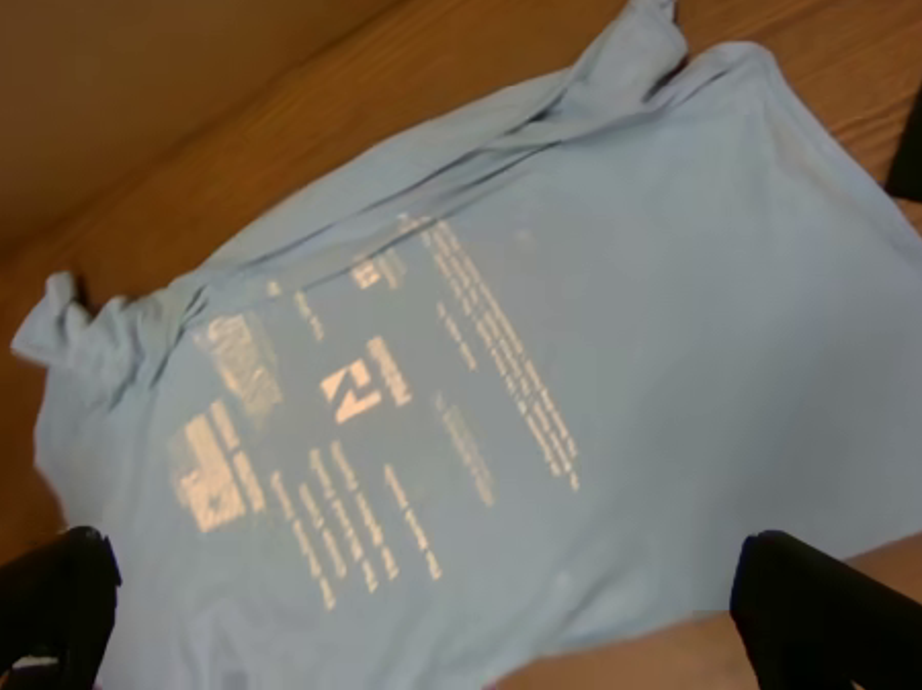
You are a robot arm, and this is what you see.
The off-center distance of the whole blue shirt seen at (554, 383) from the gripper centerline is 0.089 m to the right.
The distance between the camera and the whole blue shirt seen at (554, 383) comes out to 0.469 m.
